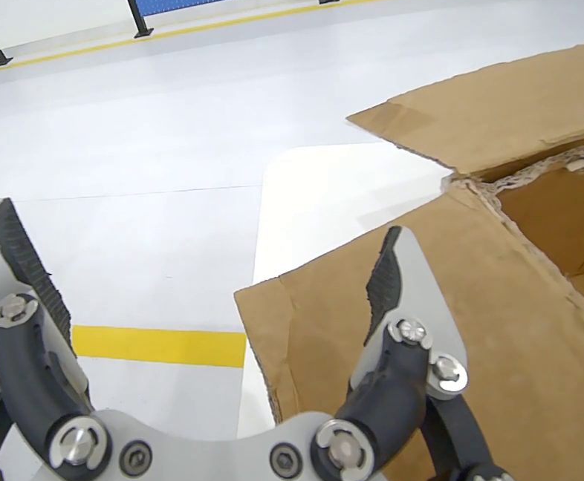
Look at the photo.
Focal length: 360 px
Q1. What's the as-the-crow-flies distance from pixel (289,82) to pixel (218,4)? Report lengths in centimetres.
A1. About 132.7 cm apart.

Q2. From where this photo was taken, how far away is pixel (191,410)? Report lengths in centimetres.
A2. 90.2 cm, roughly.

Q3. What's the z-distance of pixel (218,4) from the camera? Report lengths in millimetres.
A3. Depth: 2531 mm.

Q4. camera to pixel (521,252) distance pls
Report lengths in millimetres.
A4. Pixel (521,252) sits about 151 mm away.

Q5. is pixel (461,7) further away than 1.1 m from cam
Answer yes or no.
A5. yes

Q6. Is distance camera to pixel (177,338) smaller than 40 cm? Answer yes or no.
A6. no

